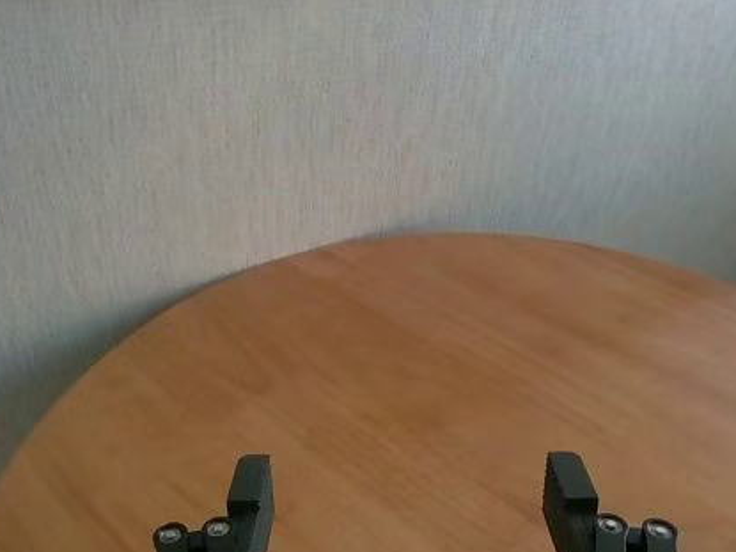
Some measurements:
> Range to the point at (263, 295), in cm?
50.8
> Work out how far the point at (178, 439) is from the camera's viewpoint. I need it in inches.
15.2
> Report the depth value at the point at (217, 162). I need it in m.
0.478
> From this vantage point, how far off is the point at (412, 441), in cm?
39.6
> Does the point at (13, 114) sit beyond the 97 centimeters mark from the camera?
nope
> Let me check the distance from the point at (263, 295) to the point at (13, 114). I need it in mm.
201
